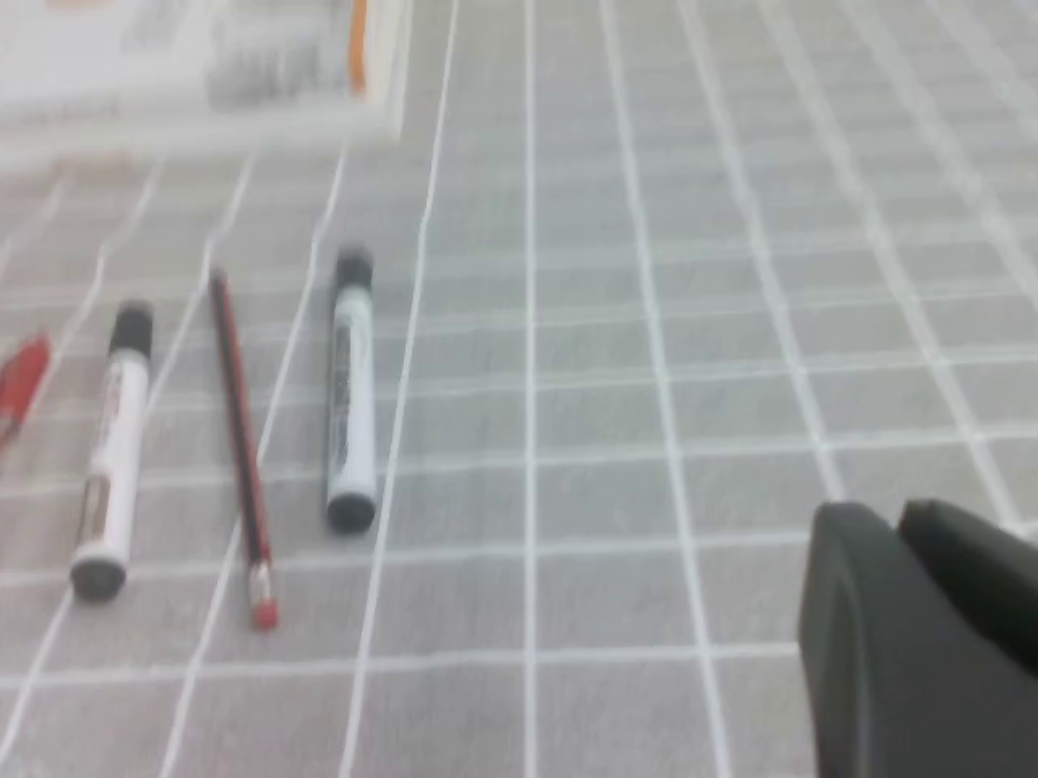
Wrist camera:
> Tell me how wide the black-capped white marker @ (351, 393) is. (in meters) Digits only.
0.015
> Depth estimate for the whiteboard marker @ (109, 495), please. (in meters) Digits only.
0.317
